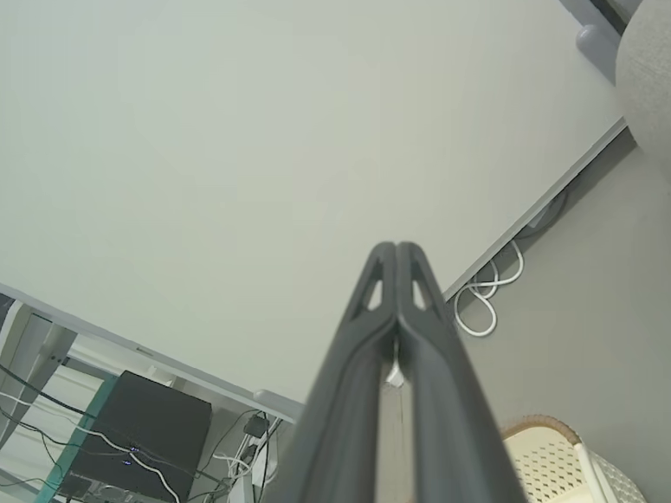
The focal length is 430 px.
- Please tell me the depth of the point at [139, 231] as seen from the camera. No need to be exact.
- 80 cm
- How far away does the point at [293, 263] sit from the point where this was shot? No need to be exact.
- 82 cm
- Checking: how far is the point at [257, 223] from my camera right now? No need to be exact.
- 78 cm
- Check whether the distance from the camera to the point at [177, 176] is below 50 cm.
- nope
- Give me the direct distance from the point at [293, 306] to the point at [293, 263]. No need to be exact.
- 10 cm
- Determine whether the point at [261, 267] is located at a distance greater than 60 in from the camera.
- nope
